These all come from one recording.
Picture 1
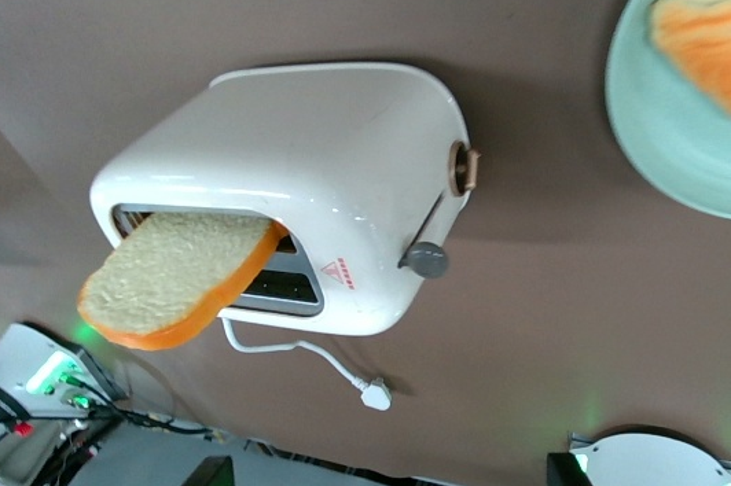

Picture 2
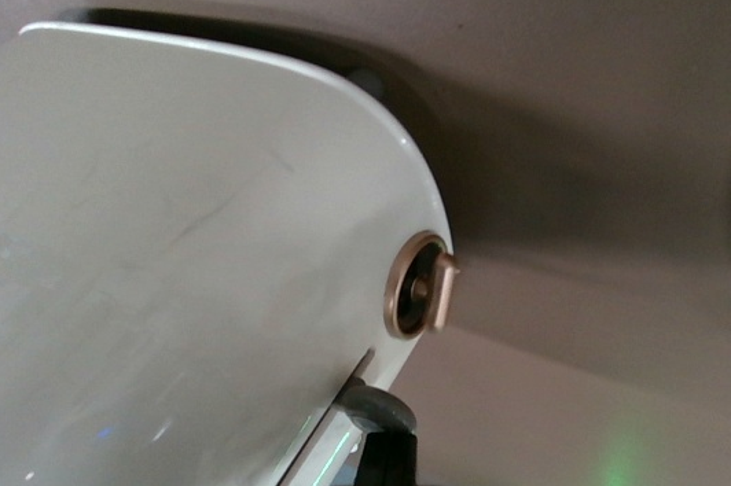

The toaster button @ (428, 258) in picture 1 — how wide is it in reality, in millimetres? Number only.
24
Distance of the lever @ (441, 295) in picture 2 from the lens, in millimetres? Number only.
184
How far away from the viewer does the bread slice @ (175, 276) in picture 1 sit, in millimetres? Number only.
300
